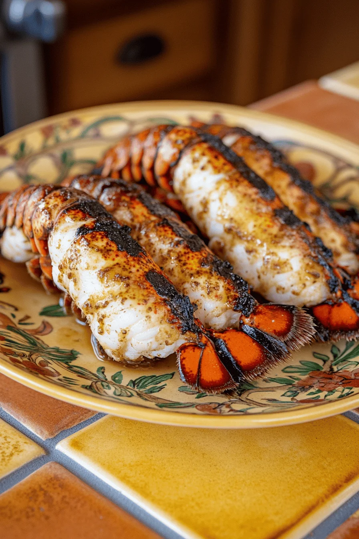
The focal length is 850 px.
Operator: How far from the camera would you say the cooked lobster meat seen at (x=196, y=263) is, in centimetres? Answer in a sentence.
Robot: It's roughly 42.1 cm from the lens.
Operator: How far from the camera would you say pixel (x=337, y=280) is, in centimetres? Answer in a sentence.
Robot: It's roughly 42.9 cm from the lens.
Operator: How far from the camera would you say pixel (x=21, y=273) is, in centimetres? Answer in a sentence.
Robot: It's roughly 45.8 cm from the lens.
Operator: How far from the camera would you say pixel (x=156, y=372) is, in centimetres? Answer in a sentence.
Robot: It's roughly 38.3 cm from the lens.
